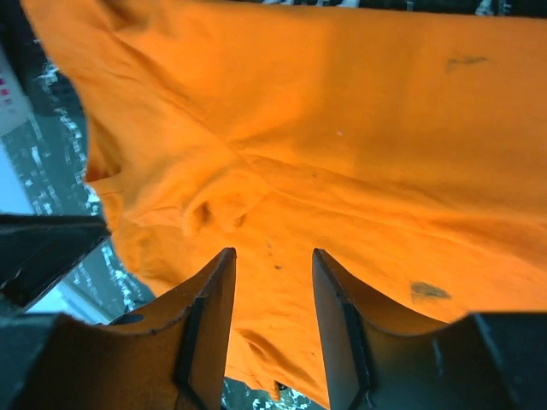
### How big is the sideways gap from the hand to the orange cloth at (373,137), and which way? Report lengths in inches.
1.9 in right.

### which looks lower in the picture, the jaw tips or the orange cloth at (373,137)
The jaw tips.

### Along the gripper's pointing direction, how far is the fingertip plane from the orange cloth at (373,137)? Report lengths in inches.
1.9 in.

